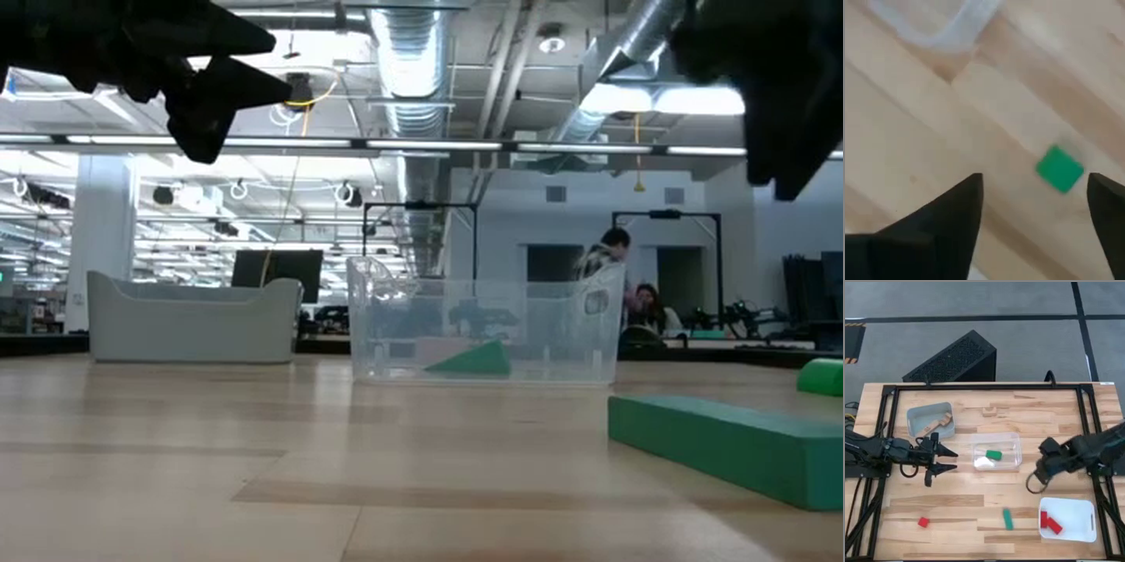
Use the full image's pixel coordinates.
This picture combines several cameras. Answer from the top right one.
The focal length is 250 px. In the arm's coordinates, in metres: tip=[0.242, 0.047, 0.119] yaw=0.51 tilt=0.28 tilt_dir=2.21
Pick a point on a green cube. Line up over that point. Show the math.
Green cube: at (1060, 169)
Going straight down, the gripper lands at: (1029, 149)
Offset right in the picture: about 0.027 m
Offset up in the picture: about -0.015 m
Picture right, in the arm's axes = (cos(yaw), sin(yaw)) = (cos(0.51), sin(0.51)) = (0.873, 0.488)
Picture up, in the arm's axes = (-sin(yaw), cos(yaw)) = (-0.488, 0.873)
Move = offset right * picture right + offset up * picture up = 0.027 * (0.873, 0.488) + (-0.015) * (-0.488, 0.873) = (0.031, 0.000) m
New position = tip + move = (0.242, 0.047) + (0.031, 0.000) = (0.273, 0.047) m
Length of the move = sqrt(0.031^2 + 0.000^2) = 0.031 m
Lined up before the move (within 0.02 m)? 0.031 >= 0.02, so no
